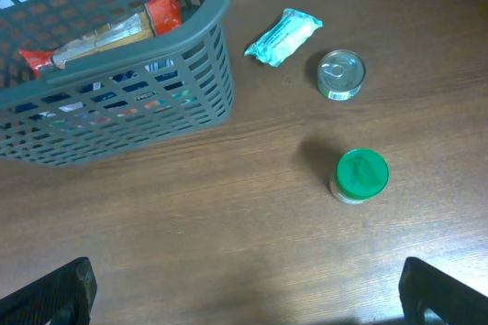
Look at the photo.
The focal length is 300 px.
Q: To keep clear of the green-lidded jar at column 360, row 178, which way should the gripper head, left or right, from the camera's view?
A: left
Q: Relative to the gripper, which way, right or left in the camera view, is the green-lidded jar's sideways misalignment?
A: right
